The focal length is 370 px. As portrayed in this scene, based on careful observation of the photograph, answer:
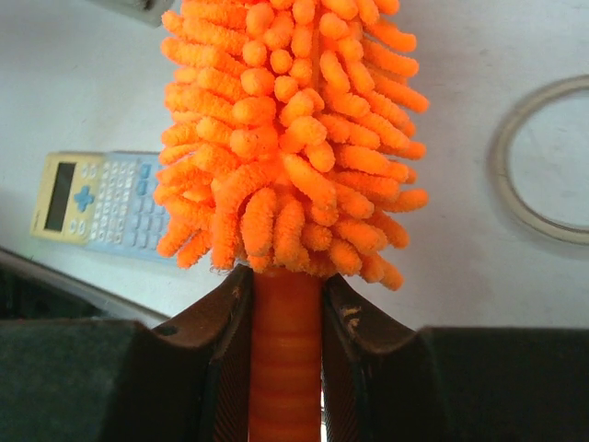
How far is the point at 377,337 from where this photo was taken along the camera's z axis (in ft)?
0.245

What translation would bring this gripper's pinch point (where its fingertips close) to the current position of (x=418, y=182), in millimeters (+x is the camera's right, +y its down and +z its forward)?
(78, -43, 74)

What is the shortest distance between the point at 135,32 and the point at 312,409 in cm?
34.8

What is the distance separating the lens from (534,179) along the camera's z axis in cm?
20.2

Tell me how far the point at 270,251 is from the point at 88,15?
378 mm

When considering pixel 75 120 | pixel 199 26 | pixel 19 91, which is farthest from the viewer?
pixel 19 91

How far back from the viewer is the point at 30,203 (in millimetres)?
340

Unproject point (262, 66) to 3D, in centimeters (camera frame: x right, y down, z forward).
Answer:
(-1.0, -5.0, 11.4)

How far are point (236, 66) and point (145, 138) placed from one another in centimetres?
22.0

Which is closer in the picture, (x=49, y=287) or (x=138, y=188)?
(x=138, y=188)

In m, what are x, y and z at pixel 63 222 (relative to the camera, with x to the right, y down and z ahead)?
(-0.191, -0.002, 0.300)

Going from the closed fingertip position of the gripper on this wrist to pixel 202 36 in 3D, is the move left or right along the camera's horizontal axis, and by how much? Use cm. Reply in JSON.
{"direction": "left", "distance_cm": 2.7}

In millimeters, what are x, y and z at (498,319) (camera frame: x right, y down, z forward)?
(112, 52, 197)

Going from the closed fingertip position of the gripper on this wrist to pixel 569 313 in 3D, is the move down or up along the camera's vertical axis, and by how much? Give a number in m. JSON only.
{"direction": "down", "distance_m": 0.029}

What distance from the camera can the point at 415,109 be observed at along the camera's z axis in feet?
0.450

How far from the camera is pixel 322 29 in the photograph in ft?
0.387

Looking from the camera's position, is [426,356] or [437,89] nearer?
[426,356]

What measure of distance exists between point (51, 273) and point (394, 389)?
0.351 m

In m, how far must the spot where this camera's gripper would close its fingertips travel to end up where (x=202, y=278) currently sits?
0.133

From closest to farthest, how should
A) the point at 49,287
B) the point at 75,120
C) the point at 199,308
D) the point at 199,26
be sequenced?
the point at 199,308
the point at 199,26
the point at 49,287
the point at 75,120

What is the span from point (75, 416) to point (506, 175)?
221mm

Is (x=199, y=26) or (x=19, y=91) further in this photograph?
(x=19, y=91)

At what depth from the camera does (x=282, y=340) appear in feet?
0.367

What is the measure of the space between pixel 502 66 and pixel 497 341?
23.7 cm

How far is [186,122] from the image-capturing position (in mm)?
117

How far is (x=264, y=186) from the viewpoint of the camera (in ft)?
0.351

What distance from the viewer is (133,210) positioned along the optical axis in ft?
0.899
